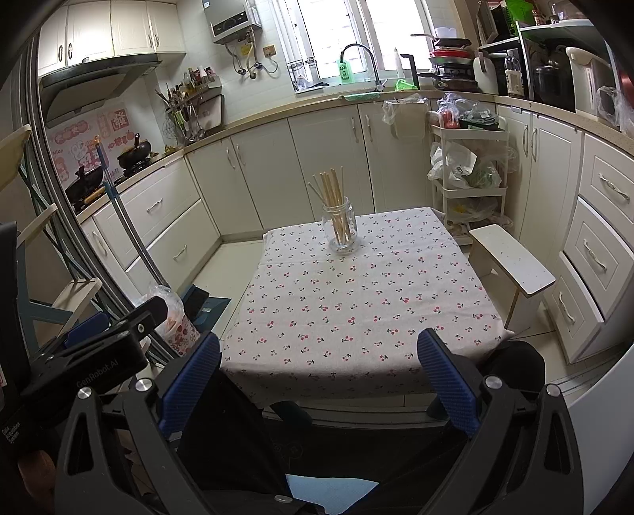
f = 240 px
> Looking at this photo, what's the depth of the point at 276,241? Use metres. Leave out the unit.
0.72
> What is the distance between the camera and the point at 210,400? Use metres. Leave out the unit.
0.37
> Report the depth value at the point at 303,206. Use metres. Leave out the unit.
1.46
> Tell which is farther away: the point at 262,229 or the point at 292,187.
point at 262,229
> 0.9 m: is the point at 328,245 farther than that from the camera? Return a boolean.
false
> depth from camera for the point at 301,99
Use metres. Leave out the unit.
1.47
